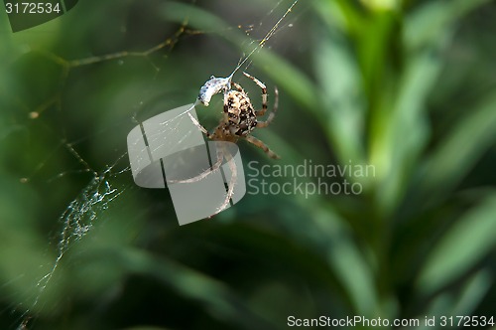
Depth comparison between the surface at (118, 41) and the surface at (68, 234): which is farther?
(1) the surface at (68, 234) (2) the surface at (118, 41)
2

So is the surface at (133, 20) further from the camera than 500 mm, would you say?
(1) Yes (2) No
2

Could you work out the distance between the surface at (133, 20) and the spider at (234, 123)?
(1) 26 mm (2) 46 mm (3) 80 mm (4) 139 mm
3

